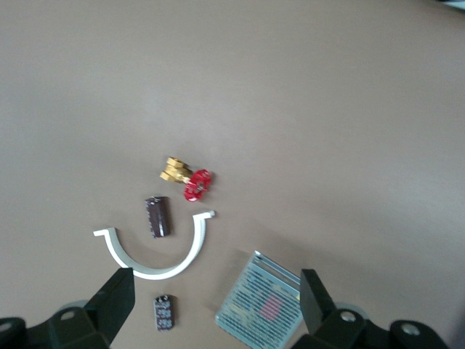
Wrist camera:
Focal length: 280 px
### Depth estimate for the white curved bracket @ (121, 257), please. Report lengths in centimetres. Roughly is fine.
45 centimetres.

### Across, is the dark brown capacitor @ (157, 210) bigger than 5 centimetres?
No.

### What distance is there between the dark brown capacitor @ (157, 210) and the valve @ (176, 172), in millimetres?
66 millimetres.

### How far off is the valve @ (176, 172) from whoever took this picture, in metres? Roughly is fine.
0.42 metres.

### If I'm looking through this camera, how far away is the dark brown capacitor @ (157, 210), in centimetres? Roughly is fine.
43 centimetres.

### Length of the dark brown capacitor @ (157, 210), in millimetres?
61 millimetres.

